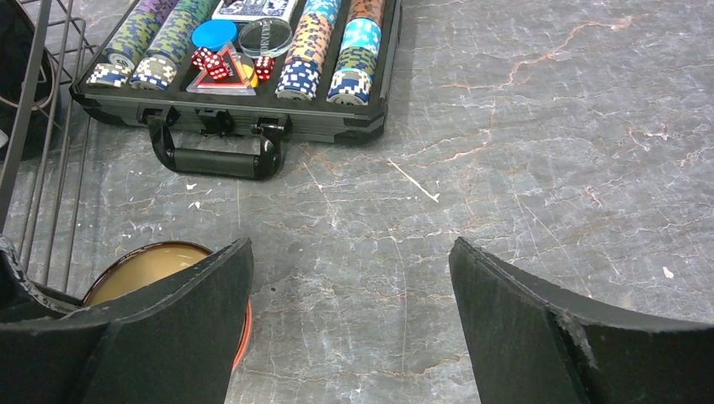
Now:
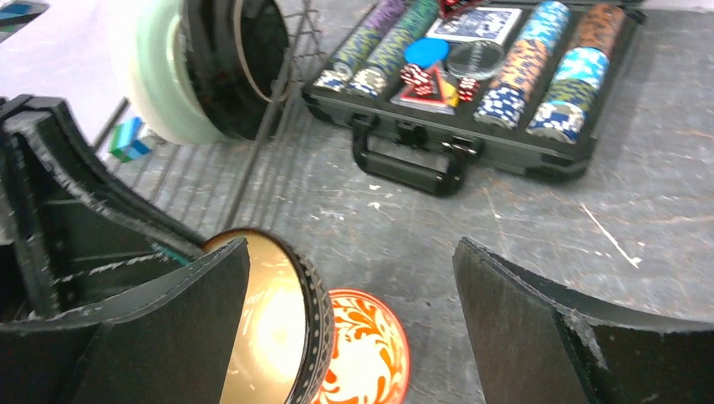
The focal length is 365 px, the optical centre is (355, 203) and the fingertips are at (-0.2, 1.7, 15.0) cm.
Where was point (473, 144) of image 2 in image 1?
[279, 120]
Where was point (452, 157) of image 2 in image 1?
[265, 138]
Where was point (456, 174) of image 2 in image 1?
[274, 155]
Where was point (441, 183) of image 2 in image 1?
[259, 165]
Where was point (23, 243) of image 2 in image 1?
out of view
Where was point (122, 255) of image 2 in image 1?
out of view
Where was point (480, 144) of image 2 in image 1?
[286, 119]
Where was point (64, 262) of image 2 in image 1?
out of view
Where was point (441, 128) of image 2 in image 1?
[245, 110]
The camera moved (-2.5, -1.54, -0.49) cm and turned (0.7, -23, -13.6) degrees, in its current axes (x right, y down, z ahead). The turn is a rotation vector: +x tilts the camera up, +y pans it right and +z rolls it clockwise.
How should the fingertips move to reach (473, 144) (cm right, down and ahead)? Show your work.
Match in image 1: (279, 120)
Lens distortion: small
With the camera's turn undone = (279, 120) rotated by (-0.7, 23, 13.6) degrees = (448, 126)
Shift in x = 448 - 473 = -25 px
Pixels from centre = 448 - 355 = 93 px
Depth = (focal length * move right - pixels from centre * move ahead) / shift = (365 * (-2.5) - 93 * (-0.49)) / (-25) = (-912.5 - (-45.57)) / (-25) = -866.93 / (-25) = 34.7 cm
Right of the camera = (x - centre x) * depth / focal length = (473 - 355) * 34.7 / 365 = 11.2 cm
Down from the camera = (y - centre y) * depth / focal length = (144 - 203) * 34.7 / 365 = -5.6 cm
Offset = (right, down, depth) - fingertips = (11.2, -5.6, 34.7) - (-0.2, 1.7, 15.0) = (11.4, -7.3, 19.7) cm
Between the fingers? no
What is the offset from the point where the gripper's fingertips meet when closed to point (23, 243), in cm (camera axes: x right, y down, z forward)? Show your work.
Match in image 1: out of view, so can't triangulate
Estimated depth: about 15.7 cm
Right of the camera = (x - centre x) * depth / focal length = (23 - 355) * 15.7 / 365 = -14.3 cm
Down from the camera = (y - centre y) * depth / focal length = (243 - 203) * 15.7 / 365 = 1.7 cm
Offset = (right, down, depth) - fingertips = (-14.3, 1.7, 15.7) - (-0.2, 1.7, 15.0) = (-14.1, 0.0, 0.7) cm
Between the fingers? no
